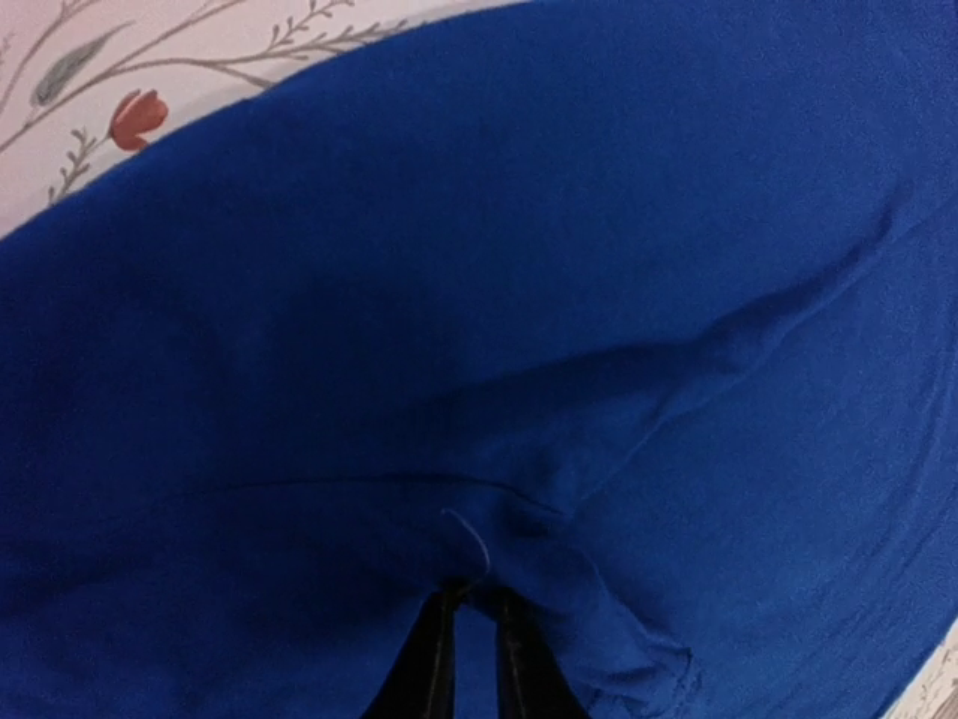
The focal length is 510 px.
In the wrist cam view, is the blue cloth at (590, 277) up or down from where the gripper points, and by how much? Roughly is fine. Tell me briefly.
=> Offset is 5cm up.
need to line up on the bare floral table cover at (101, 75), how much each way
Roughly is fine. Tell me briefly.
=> That's 9cm left and 11cm up.
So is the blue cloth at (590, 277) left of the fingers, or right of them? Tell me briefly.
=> Right, that's it.
